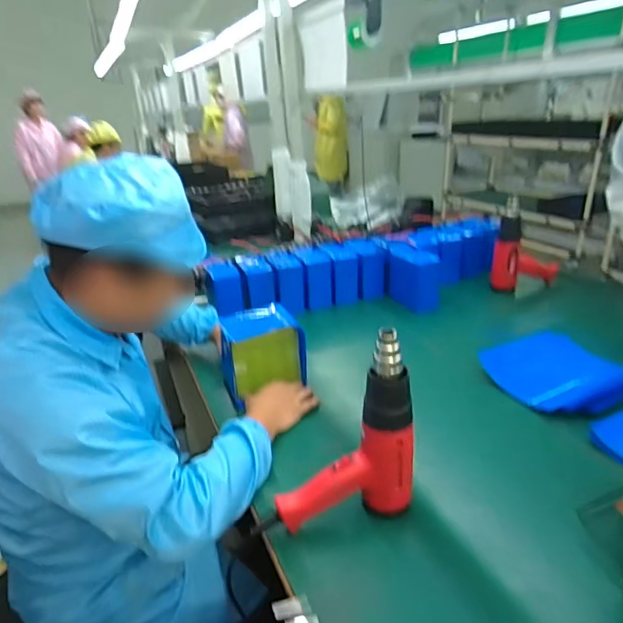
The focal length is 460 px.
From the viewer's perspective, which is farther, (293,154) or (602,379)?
(293,154)

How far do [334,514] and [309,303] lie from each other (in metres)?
0.736

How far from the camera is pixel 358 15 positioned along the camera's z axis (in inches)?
47.79

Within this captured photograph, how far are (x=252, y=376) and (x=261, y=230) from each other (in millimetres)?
1181

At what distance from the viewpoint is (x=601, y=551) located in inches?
22.59

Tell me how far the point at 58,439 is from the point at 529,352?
0.981 meters

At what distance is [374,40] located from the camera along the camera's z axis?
3.963ft

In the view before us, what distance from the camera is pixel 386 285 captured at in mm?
1367

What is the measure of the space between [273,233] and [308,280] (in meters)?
0.699

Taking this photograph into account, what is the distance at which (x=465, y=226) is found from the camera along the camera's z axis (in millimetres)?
1566

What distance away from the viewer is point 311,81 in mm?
1509

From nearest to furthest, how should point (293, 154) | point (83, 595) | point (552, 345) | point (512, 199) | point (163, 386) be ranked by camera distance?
point (83, 595), point (552, 345), point (512, 199), point (163, 386), point (293, 154)

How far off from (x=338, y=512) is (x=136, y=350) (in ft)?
1.416

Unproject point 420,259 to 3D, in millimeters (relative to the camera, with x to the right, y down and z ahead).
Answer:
(298, -142, 1276)

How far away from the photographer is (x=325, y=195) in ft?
6.239

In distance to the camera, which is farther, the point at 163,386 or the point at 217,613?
the point at 163,386

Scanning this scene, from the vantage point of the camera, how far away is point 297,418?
0.858 metres

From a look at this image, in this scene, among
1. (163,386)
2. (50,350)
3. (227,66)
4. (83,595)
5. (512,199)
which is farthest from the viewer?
(227,66)

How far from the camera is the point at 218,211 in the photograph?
2.074 meters

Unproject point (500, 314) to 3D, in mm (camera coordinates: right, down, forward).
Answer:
(563, 9, 1388)

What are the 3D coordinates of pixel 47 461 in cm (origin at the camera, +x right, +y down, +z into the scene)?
(-32.2, 18.3, 56.0)

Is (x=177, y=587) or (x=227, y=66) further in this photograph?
(x=227, y=66)

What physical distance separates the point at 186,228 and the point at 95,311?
16.9 cm
